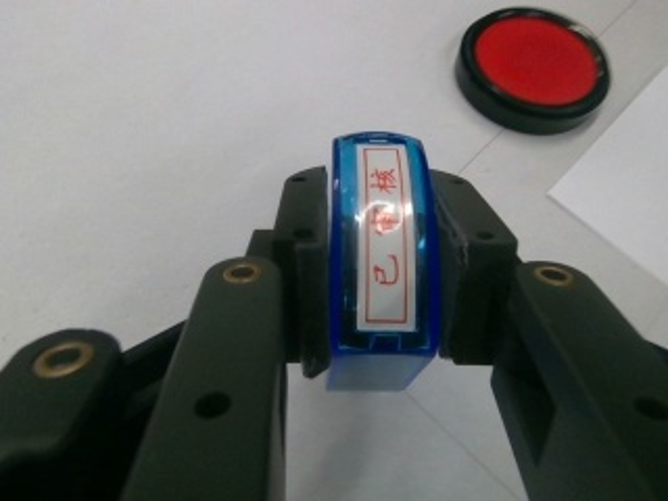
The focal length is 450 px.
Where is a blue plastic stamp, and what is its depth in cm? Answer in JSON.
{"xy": [383, 224], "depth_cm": 9.6}
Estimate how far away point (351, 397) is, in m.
0.15
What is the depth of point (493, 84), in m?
0.20
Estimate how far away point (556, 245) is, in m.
0.18
